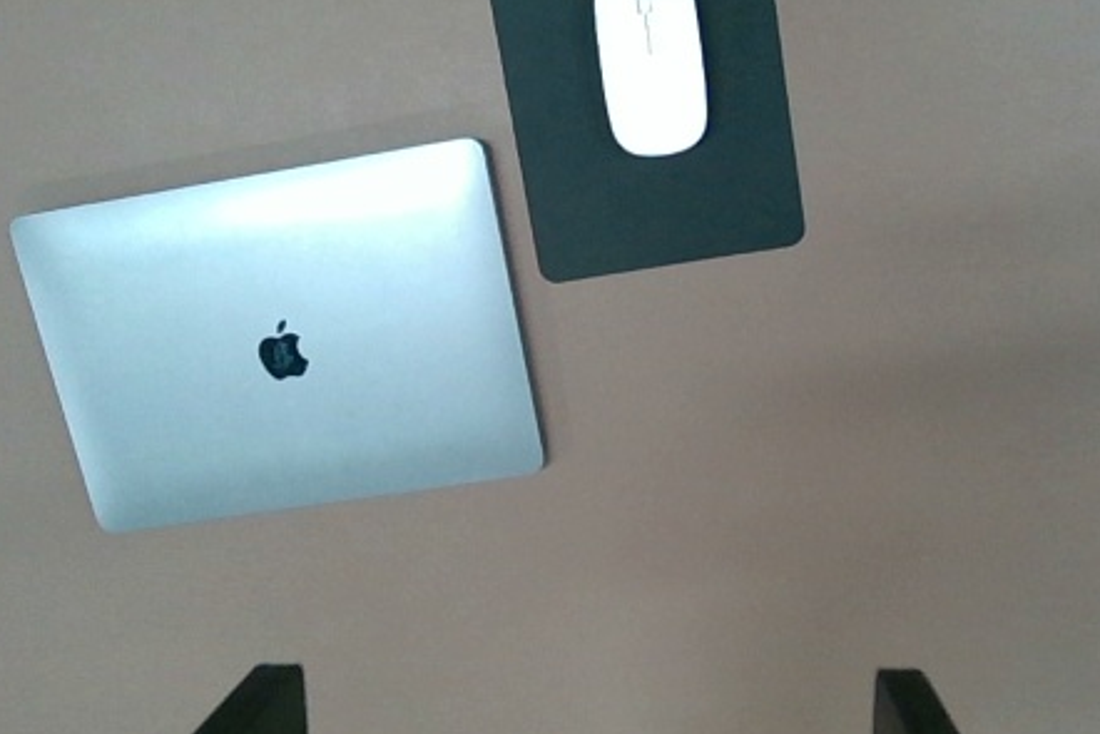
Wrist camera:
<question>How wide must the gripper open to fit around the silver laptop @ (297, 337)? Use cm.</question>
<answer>Around 21.1 cm across.</answer>
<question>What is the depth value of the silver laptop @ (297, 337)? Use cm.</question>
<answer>60.5 cm.</answer>
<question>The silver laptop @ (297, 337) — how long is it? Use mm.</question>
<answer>Best guess, 306 mm.</answer>
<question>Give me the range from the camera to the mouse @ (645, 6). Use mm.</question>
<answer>Looks like 545 mm.</answer>
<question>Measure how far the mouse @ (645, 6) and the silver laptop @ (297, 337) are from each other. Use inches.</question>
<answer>11.6 in or so.</answer>
